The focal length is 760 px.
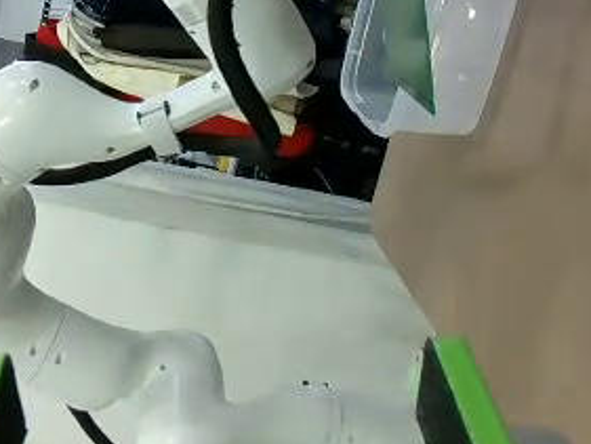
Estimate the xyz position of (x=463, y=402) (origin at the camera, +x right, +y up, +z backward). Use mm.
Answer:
(28, -30, -123)

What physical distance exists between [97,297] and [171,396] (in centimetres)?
115.8

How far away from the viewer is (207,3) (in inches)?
22.84

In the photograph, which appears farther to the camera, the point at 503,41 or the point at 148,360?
the point at 148,360

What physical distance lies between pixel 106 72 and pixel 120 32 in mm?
114

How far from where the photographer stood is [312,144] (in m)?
2.217

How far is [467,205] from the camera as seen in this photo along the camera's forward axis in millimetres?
756

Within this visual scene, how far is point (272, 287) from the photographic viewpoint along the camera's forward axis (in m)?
2.044

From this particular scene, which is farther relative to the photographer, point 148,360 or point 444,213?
point 148,360

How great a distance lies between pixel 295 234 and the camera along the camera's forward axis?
6.935ft

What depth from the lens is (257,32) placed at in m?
0.643

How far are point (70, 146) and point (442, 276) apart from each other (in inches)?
15.66

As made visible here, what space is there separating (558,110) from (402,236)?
0.325m

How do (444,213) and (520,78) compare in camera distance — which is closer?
(520,78)

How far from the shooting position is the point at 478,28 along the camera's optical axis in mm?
698

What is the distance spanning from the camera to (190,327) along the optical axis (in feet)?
6.710

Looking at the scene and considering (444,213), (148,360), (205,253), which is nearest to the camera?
(444,213)

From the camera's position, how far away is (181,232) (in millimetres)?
1954

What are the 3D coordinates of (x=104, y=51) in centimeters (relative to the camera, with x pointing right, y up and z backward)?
(-49.5, 44.1, -189.1)

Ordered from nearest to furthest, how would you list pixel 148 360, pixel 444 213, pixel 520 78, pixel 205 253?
1. pixel 520 78
2. pixel 444 213
3. pixel 148 360
4. pixel 205 253

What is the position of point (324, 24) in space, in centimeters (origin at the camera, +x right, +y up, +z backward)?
(8.1, 50.6, -190.7)

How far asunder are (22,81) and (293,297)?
1.454 m

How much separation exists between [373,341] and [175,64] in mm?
958
